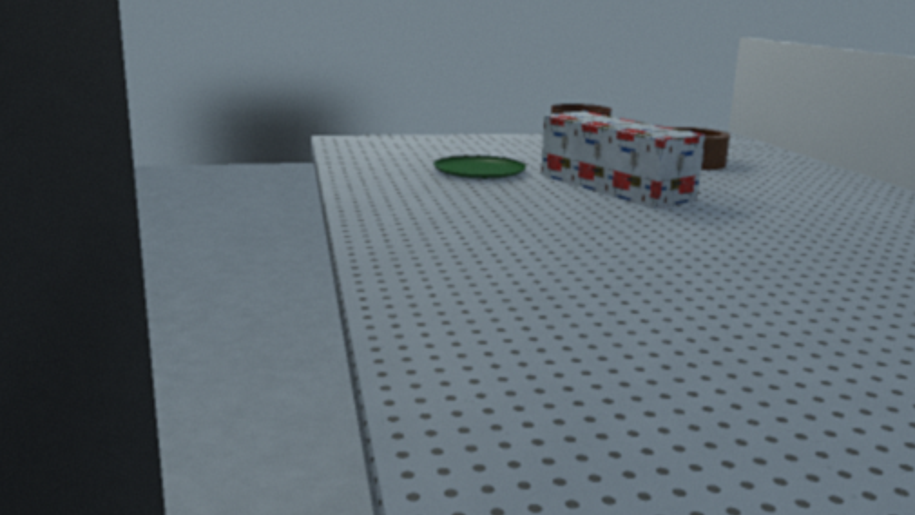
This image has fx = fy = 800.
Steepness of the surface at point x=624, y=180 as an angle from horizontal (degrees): 90
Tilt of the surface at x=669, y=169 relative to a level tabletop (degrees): 90
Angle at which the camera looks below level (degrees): 19
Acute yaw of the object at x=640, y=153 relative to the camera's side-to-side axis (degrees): 54
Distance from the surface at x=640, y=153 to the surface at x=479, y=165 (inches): 10
